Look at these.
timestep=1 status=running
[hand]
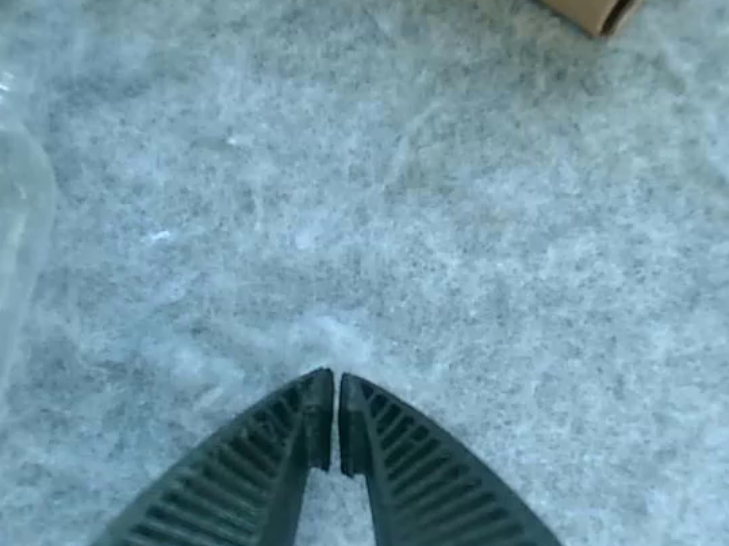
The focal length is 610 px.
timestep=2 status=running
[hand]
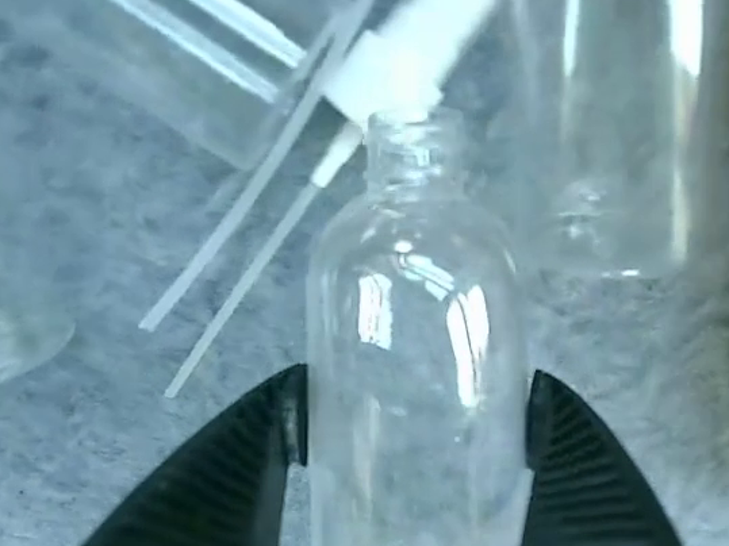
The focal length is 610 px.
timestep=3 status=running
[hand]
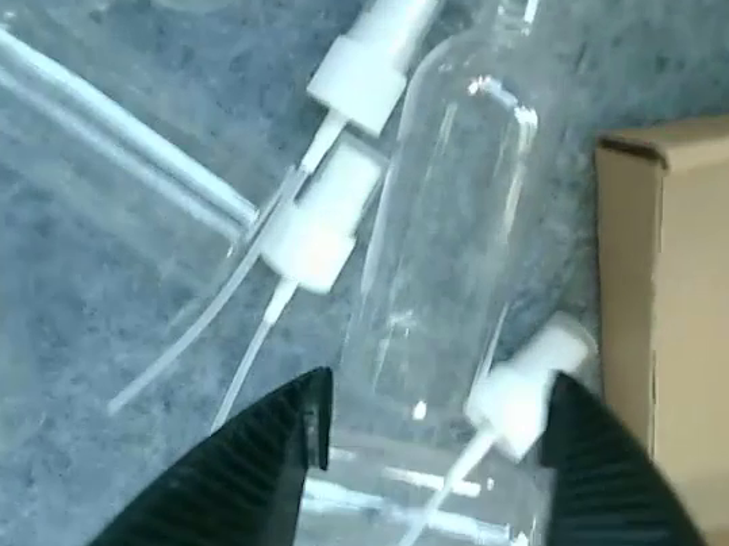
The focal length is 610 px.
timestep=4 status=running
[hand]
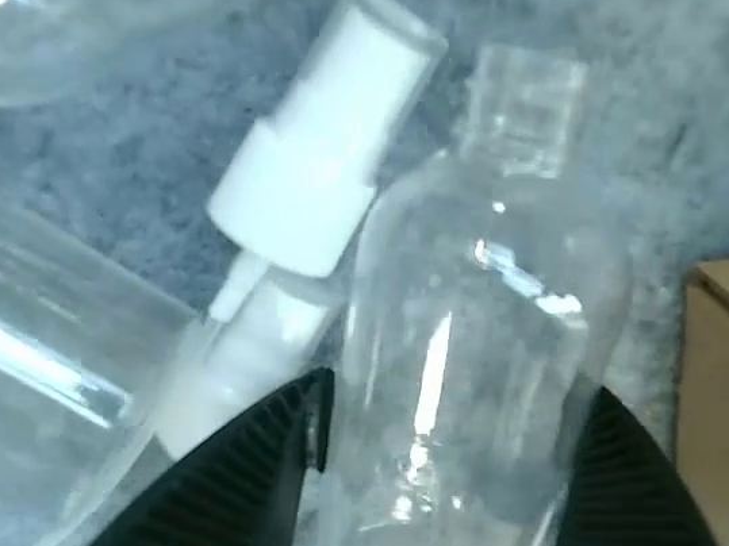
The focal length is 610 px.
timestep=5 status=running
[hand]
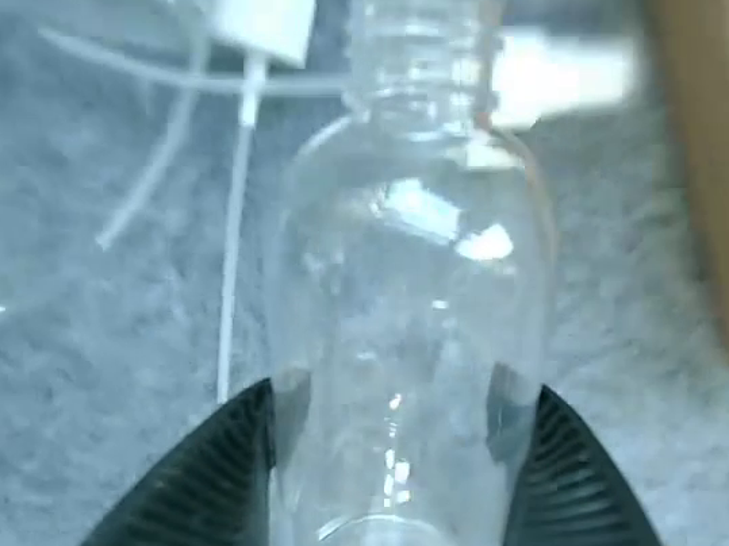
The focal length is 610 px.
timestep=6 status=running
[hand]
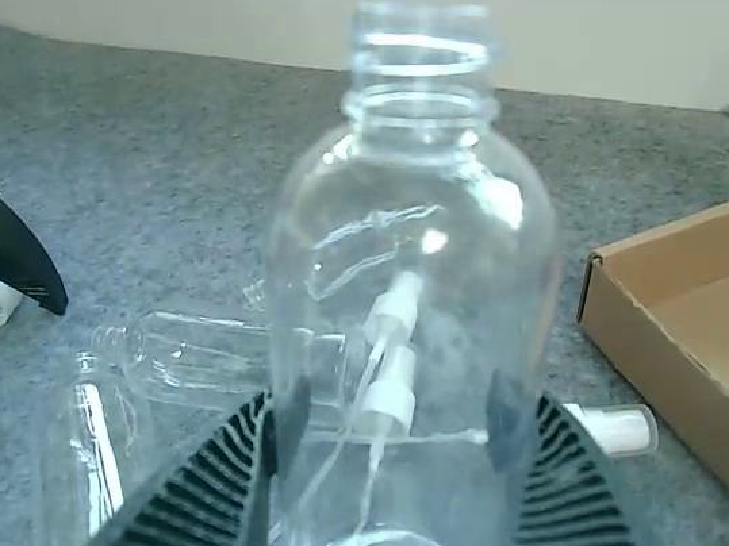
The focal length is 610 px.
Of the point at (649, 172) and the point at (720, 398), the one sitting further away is the point at (649, 172).
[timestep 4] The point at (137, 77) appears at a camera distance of ten centimetres.
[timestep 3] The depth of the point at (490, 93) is eighteen centimetres.
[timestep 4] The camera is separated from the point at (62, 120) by ten centimetres.
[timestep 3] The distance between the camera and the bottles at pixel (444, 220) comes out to nineteen centimetres.
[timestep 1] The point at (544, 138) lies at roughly fourteen centimetres from the camera.
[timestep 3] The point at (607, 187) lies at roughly eighteen centimetres from the camera.
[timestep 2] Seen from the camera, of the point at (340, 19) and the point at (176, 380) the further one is the point at (176, 380).
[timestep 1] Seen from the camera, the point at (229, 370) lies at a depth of fourteen centimetres.
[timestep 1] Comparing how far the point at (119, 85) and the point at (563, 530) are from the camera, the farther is the point at (119, 85).
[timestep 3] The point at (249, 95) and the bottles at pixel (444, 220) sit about seven centimetres from each other.
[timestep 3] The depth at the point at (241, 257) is nineteen centimetres.
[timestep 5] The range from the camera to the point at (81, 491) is twenty centimetres.
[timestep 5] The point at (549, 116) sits seventeen centimetres from the camera.
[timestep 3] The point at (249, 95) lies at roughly eighteen centimetres from the camera.
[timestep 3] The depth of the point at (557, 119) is eighteen centimetres.
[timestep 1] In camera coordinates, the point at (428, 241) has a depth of fourteen centimetres.
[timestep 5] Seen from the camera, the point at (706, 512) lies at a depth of nineteen centimetres.
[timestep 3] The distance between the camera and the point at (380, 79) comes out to sixteen centimetres.
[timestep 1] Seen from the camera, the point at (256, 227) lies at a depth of fourteen centimetres.
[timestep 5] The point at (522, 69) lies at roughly sixteen centimetres from the camera.
